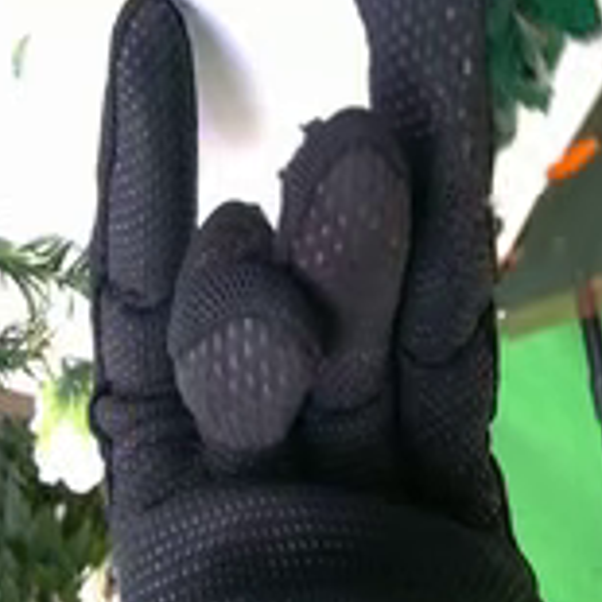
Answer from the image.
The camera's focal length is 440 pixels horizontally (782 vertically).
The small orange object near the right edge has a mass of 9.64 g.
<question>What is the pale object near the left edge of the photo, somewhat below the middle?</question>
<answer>A white flower</answer>
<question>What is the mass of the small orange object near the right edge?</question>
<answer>The small orange object has a mass of 9.64 g.</answer>
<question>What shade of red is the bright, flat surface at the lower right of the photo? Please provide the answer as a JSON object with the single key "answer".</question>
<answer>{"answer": "The surface at the lower right is not red; it is bright green."}</answer>
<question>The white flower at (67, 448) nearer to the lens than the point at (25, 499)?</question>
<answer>Yes.</answer>
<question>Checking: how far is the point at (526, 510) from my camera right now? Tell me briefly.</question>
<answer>Somewhere near 1116 mm.</answer>
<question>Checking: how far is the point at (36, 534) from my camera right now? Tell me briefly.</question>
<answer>Approximately 2588 mm.</answer>
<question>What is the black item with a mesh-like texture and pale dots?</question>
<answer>A gloved hand, likely the robot's</answer>
